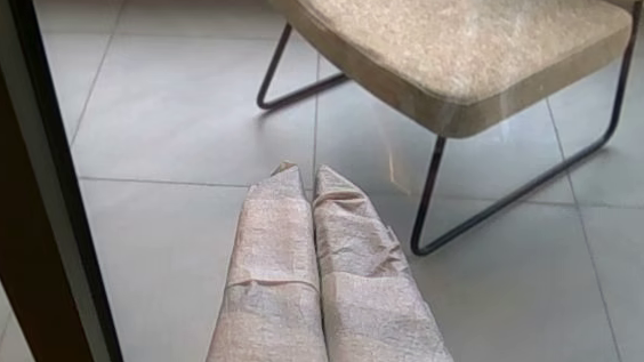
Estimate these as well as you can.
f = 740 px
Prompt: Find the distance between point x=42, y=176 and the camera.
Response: 72.1 cm

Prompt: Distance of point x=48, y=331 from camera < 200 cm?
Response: yes

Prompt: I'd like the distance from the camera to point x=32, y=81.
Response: 67.5 cm

